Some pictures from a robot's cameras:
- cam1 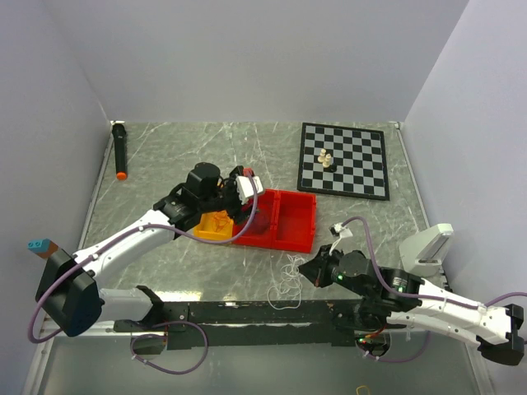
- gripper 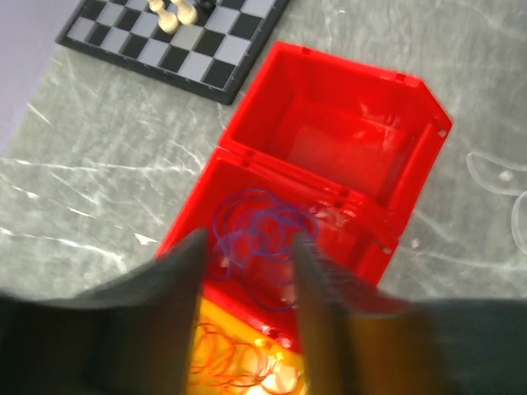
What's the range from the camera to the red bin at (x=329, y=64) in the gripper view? ~29.2 centimetres
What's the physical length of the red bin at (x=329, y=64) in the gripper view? ~17.9 centimetres
